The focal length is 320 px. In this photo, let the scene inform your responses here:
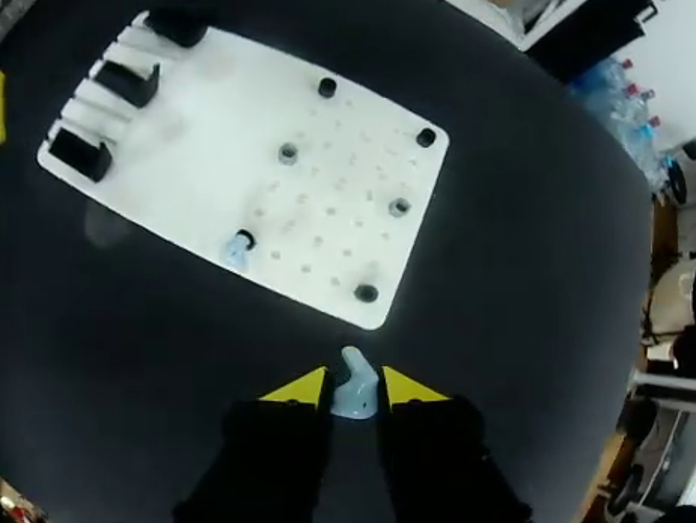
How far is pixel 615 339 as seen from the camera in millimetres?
270

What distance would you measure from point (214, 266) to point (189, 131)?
92 mm

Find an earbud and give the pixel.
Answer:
(353, 377)

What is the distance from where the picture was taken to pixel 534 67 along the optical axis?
0.897 feet

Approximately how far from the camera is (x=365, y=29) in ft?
0.733

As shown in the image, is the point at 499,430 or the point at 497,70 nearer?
the point at 499,430

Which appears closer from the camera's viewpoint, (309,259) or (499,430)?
(309,259)

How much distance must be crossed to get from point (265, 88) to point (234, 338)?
170 mm

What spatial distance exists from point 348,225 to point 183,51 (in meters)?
0.190

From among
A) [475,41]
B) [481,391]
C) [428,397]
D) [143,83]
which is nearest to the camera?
[428,397]

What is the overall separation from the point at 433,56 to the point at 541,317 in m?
0.253

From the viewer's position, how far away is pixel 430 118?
0.748 ft

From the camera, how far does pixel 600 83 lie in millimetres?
1036

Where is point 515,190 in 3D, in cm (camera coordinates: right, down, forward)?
(14.3, -6.1, 24.2)

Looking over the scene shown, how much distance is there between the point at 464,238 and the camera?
0.226 meters

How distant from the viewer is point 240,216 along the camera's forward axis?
0.187 m

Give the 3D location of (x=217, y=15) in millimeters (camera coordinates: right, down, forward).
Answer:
(-116, -208, 195)

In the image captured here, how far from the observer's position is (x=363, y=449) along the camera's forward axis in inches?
7.76
